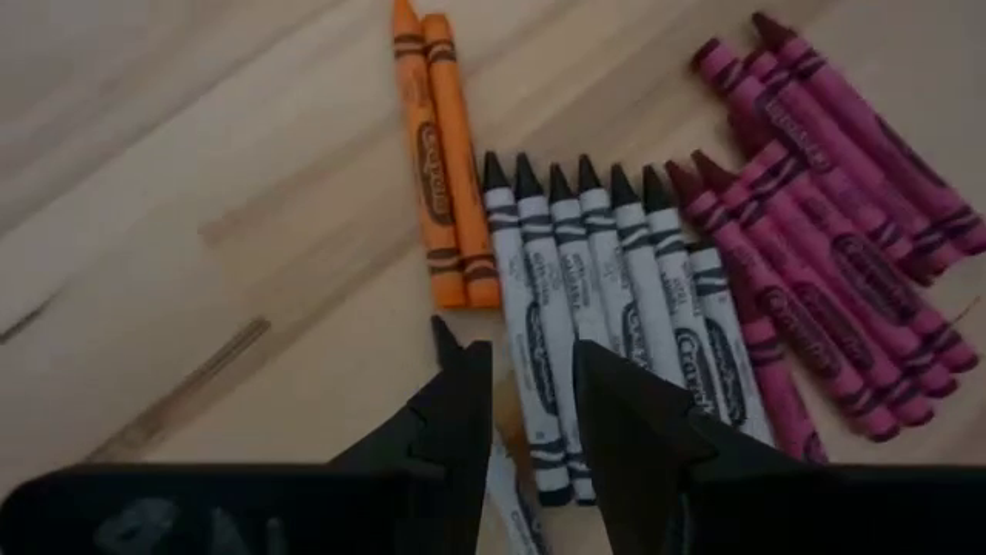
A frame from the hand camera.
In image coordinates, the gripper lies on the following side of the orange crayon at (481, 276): right.
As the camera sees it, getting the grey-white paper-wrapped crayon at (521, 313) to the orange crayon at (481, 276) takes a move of 0.01 metres left, 0.01 metres up and 0.00 metres forward.
